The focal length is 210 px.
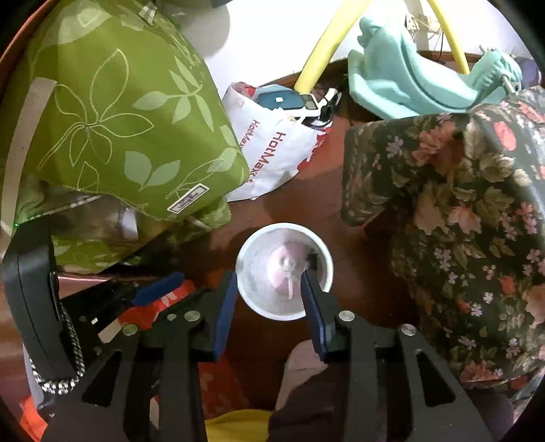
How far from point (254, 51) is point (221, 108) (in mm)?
430

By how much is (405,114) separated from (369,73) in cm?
16.7

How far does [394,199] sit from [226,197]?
0.467 meters

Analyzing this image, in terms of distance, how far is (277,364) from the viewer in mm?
531

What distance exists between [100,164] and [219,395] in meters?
0.599

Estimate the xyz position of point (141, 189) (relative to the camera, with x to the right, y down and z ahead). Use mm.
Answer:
(-132, -37, 193)

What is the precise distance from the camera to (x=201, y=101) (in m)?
0.180

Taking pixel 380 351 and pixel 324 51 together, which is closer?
pixel 380 351

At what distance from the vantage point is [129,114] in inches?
4.66

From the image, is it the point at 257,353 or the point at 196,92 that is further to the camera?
the point at 257,353

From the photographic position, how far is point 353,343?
0.064 meters

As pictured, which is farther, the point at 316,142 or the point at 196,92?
the point at 316,142

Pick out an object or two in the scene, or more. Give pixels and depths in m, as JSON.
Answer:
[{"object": "white bin", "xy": [284, 270], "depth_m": 0.547}]

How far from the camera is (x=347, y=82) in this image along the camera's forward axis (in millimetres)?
604

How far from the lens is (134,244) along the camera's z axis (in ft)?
1.021

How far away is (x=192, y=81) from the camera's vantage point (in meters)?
0.172

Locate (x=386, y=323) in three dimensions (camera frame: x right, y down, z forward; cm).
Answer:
(34.1, 27.9, 47.6)

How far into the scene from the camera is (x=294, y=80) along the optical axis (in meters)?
0.615
